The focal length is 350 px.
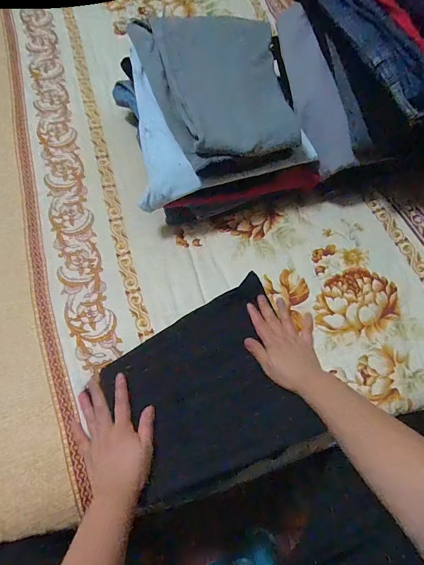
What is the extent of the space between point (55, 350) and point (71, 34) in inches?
30.13

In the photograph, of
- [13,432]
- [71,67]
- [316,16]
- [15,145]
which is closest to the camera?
[13,432]

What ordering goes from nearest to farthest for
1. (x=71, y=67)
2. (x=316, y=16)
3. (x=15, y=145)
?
1. (x=316, y=16)
2. (x=15, y=145)
3. (x=71, y=67)

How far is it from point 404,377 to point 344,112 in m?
0.422

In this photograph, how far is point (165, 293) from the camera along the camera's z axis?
1.889 feet

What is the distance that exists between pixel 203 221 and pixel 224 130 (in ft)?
0.553

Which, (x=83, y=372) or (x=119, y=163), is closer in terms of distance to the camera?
(x=83, y=372)

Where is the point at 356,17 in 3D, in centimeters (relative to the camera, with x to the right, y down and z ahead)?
(21.2, -38.8, 50.8)

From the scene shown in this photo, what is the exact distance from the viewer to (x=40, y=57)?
78.8 cm

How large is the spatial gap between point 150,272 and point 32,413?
0.881 ft

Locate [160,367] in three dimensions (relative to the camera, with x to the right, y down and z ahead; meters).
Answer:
(-0.077, 0.127, 0.522)

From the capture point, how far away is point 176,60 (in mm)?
589

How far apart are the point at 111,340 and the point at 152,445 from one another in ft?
0.537

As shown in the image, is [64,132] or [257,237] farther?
[64,132]

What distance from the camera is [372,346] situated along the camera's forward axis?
1.776 feet

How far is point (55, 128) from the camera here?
70.5 centimetres

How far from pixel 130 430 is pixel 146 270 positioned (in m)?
0.251

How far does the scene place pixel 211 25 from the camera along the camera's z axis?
620mm

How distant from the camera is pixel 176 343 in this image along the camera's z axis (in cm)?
54.1

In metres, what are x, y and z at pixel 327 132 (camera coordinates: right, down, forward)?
(0.190, -0.247, 0.573)

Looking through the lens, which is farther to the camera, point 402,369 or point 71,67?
point 71,67

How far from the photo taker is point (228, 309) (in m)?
0.559

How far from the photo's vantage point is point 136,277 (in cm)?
58.4
